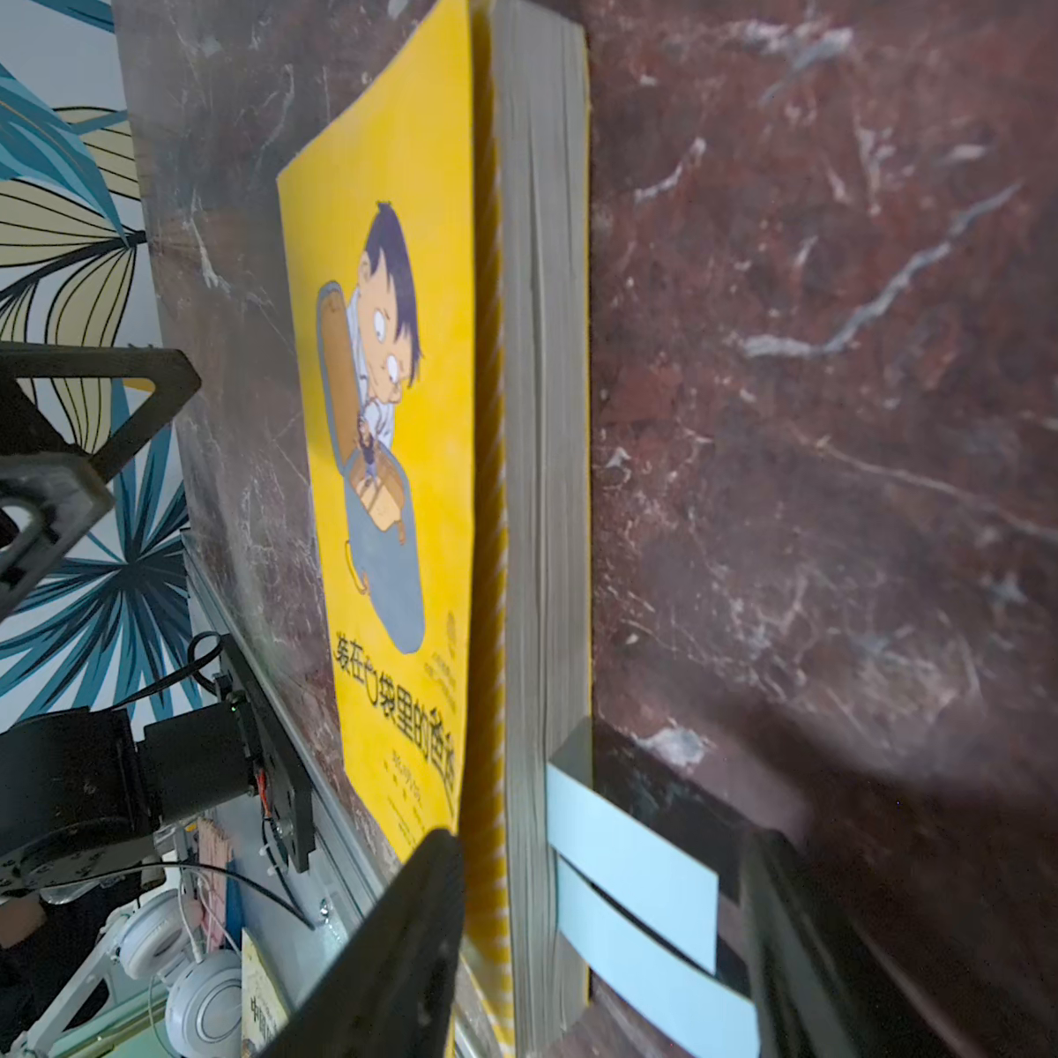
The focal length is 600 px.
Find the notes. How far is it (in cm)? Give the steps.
Position in the image: (634, 862)
Edge pixels: (547, 799), (717, 927)
Span in the image = sqrt((717 - 547)^2 + (927 - 799)^2) = 213 px
True span ≈ 4.2 cm
Distance = focal length * true span / span in the image = 600 * 4.2 / 213 = 11.8 cm
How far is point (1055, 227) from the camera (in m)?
0.062
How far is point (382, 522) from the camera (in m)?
0.163
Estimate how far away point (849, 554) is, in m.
0.085
